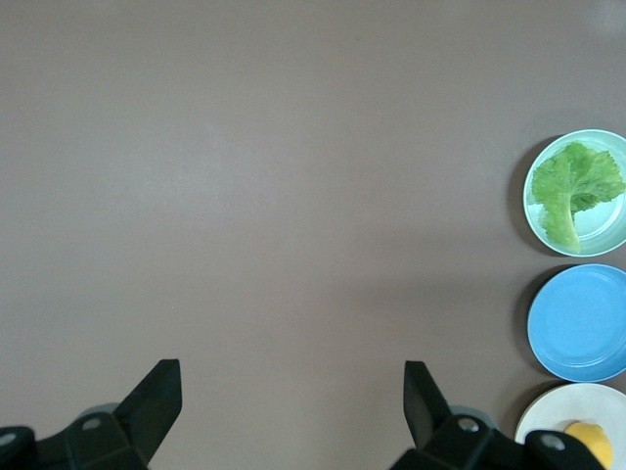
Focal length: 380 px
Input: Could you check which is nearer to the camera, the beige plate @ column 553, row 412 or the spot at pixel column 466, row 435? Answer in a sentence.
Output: Comparing the beige plate @ column 553, row 412 with the spot at pixel column 466, row 435, the nearer to the camera is the spot at pixel column 466, row 435.
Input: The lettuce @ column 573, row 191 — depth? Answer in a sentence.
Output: As far as I can tell, the lettuce @ column 573, row 191 is 59.8cm from the camera.
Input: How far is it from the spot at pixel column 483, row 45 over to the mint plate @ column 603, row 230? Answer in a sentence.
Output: The distance from the spot at pixel column 483, row 45 to the mint plate @ column 603, row 230 is 35.8cm.
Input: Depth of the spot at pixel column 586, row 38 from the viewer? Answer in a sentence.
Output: Seen from the camera, the spot at pixel column 586, row 38 lies at a depth of 59.3cm.
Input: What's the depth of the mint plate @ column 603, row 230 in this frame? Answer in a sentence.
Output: The depth of the mint plate @ column 603, row 230 is 61.4cm.
